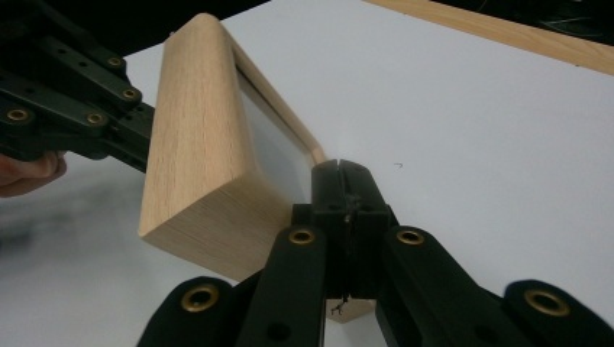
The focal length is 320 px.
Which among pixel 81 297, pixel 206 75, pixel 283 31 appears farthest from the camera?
pixel 283 31

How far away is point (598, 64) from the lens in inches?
12.24

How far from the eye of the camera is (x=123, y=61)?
154mm

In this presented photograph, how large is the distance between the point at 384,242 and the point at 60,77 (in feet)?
0.509

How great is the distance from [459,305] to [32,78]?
185 millimetres

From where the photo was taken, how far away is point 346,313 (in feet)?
0.514

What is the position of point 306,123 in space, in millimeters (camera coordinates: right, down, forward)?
(0, -43, 274)

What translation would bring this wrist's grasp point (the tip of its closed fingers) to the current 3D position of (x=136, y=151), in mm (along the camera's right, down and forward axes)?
(-82, -16, 22)

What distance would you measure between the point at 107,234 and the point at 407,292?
8.83 inches

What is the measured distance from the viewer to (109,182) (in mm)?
255

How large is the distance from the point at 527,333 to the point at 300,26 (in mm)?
428

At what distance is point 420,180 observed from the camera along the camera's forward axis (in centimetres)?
21.7

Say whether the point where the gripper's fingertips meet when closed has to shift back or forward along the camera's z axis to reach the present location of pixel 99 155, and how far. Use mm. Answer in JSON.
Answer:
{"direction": "forward", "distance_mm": 20}

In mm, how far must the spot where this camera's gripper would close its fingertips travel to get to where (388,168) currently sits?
127

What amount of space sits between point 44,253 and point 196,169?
8.46 inches

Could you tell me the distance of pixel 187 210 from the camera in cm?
8.4

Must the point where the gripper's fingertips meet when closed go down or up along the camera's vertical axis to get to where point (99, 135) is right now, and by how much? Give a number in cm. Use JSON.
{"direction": "up", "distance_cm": 2.2}

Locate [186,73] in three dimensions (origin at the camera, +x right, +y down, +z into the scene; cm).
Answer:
(-4.2, -3.5, 11.1)

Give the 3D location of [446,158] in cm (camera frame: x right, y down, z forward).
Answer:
(10.2, -1.1, 22.7)

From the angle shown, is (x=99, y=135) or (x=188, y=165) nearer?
(x=188, y=165)

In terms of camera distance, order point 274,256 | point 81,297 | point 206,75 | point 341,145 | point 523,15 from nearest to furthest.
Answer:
point 274,256
point 206,75
point 81,297
point 341,145
point 523,15

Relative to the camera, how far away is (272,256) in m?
0.066

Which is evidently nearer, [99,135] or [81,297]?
[99,135]

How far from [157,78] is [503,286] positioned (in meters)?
0.385

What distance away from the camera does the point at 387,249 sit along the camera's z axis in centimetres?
7.1

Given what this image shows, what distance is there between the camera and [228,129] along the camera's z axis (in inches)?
3.12
